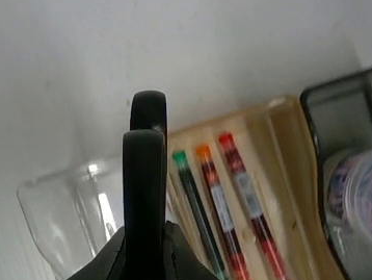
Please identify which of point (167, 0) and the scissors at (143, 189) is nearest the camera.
Going with the scissors at (143, 189).
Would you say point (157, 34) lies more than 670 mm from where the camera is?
no
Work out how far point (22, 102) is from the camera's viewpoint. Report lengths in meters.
It's about 0.279 m away.
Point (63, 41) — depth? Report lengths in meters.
Approximately 0.280 m.
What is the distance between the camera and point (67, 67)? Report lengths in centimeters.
Depth: 28.0 cm.
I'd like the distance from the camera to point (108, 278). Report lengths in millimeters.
91 mm from the camera.
